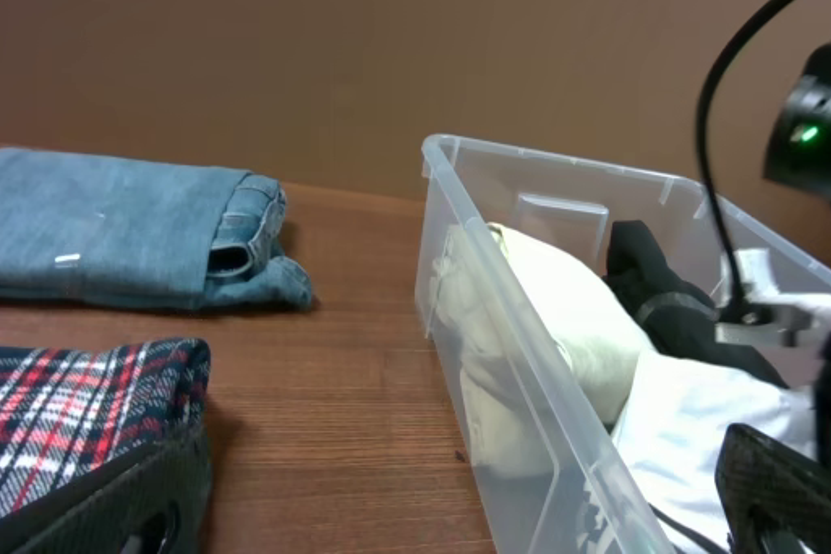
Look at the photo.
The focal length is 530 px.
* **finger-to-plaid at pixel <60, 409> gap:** 21.1 centimetres
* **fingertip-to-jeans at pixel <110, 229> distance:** 36.2 centimetres
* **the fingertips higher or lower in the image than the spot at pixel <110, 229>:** lower
